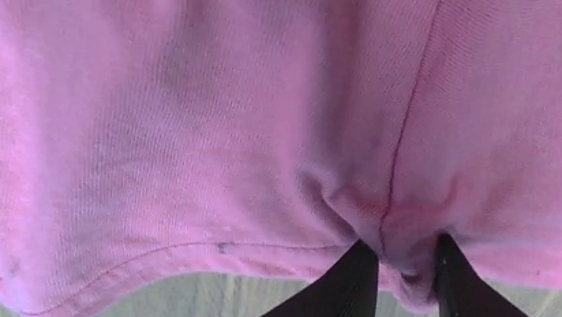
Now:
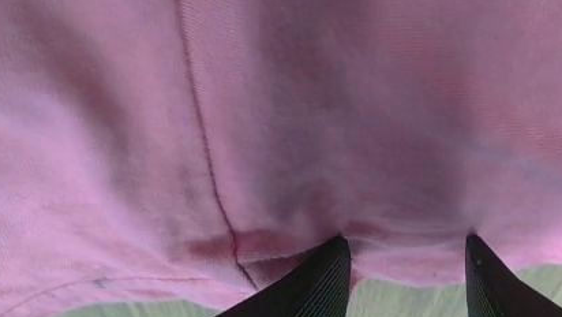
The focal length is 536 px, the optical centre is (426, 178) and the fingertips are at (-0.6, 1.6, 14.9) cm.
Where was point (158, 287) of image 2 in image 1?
[277, 260]
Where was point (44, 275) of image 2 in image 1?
[174, 229]
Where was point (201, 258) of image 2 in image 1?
[350, 219]
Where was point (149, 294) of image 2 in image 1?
[262, 268]
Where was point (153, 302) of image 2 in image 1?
[255, 279]
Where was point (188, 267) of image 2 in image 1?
[331, 229]
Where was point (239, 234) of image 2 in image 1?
[394, 203]
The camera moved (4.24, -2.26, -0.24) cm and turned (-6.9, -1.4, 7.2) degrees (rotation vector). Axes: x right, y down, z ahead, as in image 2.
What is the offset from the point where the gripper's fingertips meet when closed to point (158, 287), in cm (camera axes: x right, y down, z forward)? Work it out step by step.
In image 1: (277, 260)
Lens distortion: small
Without the rotation = (277, 260) rotated by (6.9, 1.4, -7.2) degrees = (300, 211)
Shift in x = 300 - 158 = 142 px
Pixels from centre = 300 - 426 = -126 px
Depth = (focal length * move right - pixels from centre * move ahead) / shift = (536 * 4.24 - (-126) * (-0.24)) / 142 = (2272.64 - 30.24) / 142 = 2242.4 / 142 = 15.8 cm
Right of the camera = (x - centre x) * depth / focal length = (158 - 426) * 15.8 / 536 = -7.9 cm
Down from the camera = (y - centre y) * depth / focal length = (287 - 178) * 15.8 / 536 = 3.2 cm
From the fingertips = (right, down, depth) - fingertips = (-7.9, 3.2, 15.8) - (-0.6, 1.6, 14.9) = (-7.3, 1.6, 0.9) cm
Is that point where the fingertips would close? no
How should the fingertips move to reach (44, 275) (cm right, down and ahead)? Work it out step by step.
In image 1: (174, 229)
Lens distortion: small
Without the rotation = (174, 229) rotated by (6.9, 1.4, -7.2) degrees = (196, 194)
Shift in x = 196 - 44 = 152 px
Pixels from centre = 196 - 426 = -230 px
Depth = (focal length * move right - pixels from centre * move ahead) / shift = (536 * 4.24 - (-230) * (-0.24)) / 152 = (2272.64 - 55.2) / 152 = 2217.44 / 152 = 14.6 cm
Right of the camera: about -10.6 cm
Down from the camera: about 2.7 cm
From the fingertips = (right, down, depth) - fingertips = (-10.6, 2.7, 14.6) - (-0.6, 1.6, 14.9) = (-10.0, 1.1, -0.3) cm
Is that point where the fingertips would close? no
